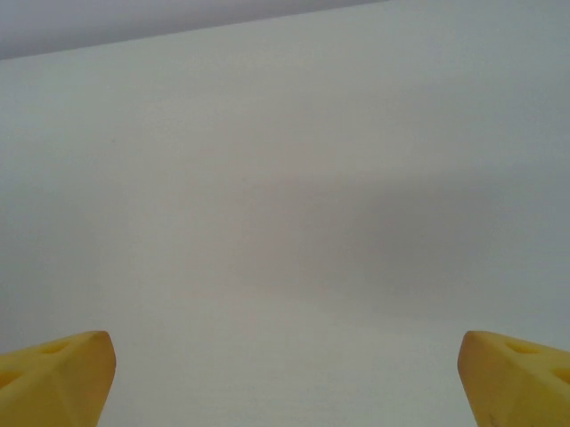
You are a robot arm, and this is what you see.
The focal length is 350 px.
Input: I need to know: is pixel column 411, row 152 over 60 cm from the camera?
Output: No.
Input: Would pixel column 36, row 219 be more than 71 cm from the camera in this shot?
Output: No.
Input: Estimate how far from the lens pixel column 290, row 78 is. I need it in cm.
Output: About 35.7 cm.
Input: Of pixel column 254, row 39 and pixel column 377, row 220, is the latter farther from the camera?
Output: No.
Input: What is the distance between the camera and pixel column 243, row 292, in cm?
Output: About 25.8 cm.
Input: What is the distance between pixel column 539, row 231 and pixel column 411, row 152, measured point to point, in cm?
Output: About 10.7 cm.
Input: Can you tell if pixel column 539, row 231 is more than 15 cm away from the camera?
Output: Yes.
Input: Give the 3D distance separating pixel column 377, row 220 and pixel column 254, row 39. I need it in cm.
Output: About 27.0 cm.
